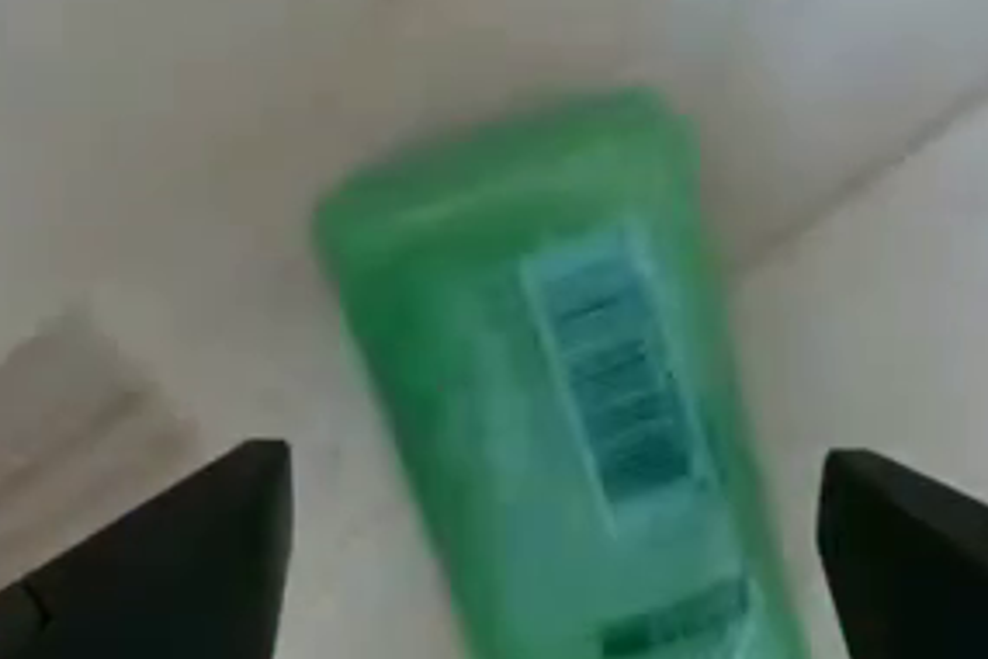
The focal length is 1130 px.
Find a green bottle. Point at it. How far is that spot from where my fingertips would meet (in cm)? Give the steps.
Where the fingertips would meet: pixel (566, 495), depth ≈ 10.9 cm
Green bottle: pixel (514, 258), depth ≈ 10.3 cm
Ahead = object depth - fingertip depth = 10.3 - 10.9 = -0.6 cm
Right of the fingertips ≈ -0.5 cm
Down from the fingertips ≈ -2.3 cm
Total distance = √(ahead² + right² + down²) = √((-0.6)² + (-0.5)² + (-2.3)²) = 2.4 cm
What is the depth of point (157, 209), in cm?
12.7
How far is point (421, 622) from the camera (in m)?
0.146
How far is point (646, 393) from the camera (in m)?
0.107
